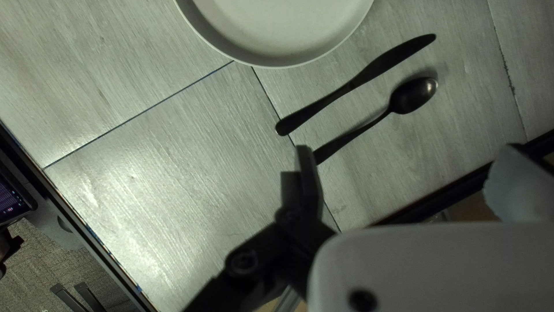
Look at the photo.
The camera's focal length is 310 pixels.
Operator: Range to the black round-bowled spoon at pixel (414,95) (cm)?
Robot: About 40.3 centimetres
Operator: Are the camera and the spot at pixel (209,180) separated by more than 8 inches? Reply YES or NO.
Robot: YES
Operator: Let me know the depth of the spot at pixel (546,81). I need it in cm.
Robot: About 43.5 centimetres
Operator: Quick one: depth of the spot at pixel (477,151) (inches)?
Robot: About 18.0 inches
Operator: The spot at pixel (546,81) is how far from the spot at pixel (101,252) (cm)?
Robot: About 67.8 centimetres
